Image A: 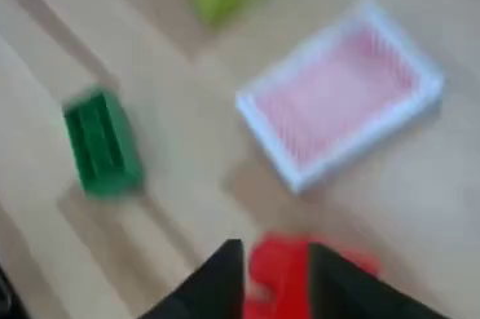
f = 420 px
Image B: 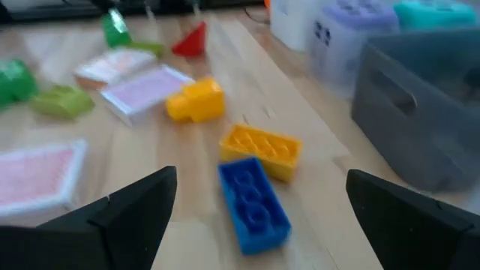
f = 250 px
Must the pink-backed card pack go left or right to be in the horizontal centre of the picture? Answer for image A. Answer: Left.
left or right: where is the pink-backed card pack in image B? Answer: Left.
